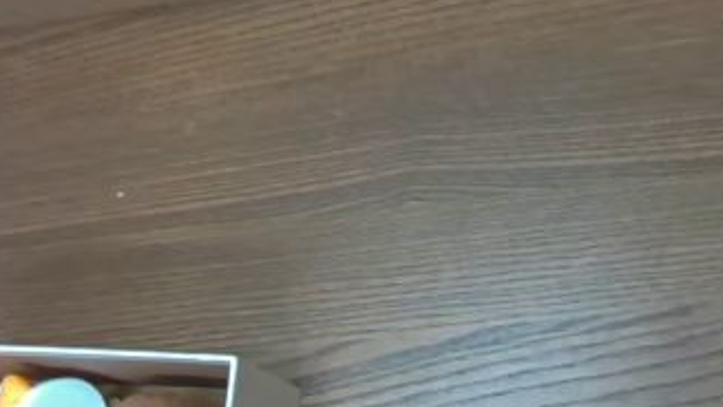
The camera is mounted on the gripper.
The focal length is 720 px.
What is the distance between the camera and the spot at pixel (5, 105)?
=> 523 millimetres.
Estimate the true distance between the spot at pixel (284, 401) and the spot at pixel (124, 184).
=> 191 millimetres.
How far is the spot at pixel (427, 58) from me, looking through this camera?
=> 472 millimetres.
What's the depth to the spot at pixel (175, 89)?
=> 501 millimetres.
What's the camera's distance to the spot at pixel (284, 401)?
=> 375 millimetres.
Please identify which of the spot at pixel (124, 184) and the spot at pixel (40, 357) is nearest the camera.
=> The spot at pixel (40, 357).
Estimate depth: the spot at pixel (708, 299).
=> 378 millimetres.
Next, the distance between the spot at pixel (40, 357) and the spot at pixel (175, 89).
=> 221 millimetres.
